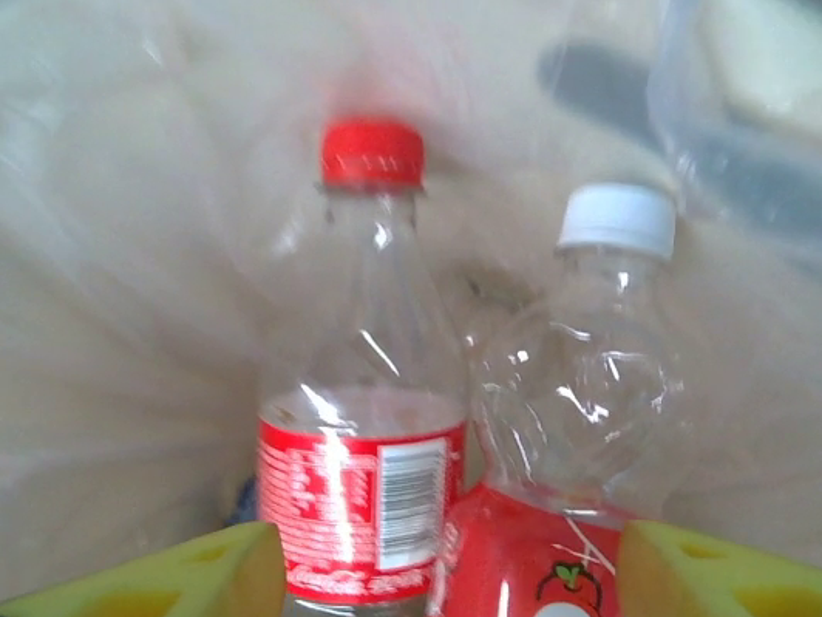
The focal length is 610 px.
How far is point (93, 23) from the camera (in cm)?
12.8
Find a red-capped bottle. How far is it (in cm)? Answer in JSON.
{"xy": [365, 433], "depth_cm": 15.8}
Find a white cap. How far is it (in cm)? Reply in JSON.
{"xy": [632, 217], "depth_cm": 15.3}
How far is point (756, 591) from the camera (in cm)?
7.0
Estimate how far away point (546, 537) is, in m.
0.135
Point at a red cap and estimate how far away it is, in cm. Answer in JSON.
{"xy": [365, 150], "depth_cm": 16.7}
